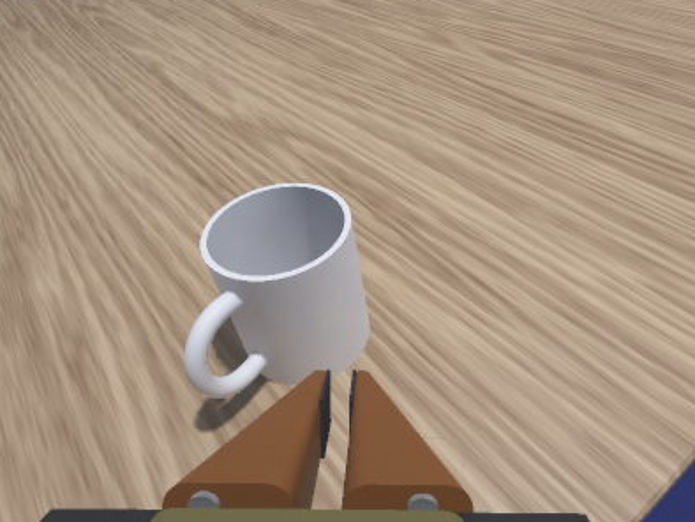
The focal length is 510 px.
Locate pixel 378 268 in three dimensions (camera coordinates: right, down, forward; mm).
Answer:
(20, 5, 328)

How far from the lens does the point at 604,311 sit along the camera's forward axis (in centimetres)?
27.7

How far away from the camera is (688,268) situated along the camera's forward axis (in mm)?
290

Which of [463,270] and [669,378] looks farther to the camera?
[463,270]

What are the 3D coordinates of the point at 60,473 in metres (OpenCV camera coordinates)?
(-0.140, 0.104, 0.254)

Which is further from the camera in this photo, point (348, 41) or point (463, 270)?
point (348, 41)

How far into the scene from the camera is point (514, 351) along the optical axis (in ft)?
0.874

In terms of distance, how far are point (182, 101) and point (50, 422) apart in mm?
382

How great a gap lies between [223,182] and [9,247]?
0.166m

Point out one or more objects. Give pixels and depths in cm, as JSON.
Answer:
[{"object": "mug", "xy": [284, 305], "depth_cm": 22.8}]

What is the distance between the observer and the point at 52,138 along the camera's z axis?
53.3 centimetres

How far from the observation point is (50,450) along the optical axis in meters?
0.264

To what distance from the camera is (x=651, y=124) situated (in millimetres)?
407

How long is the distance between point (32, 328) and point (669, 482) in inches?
14.28

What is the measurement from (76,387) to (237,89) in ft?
1.235

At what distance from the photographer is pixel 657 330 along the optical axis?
26.3 cm

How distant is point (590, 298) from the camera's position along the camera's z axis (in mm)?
285
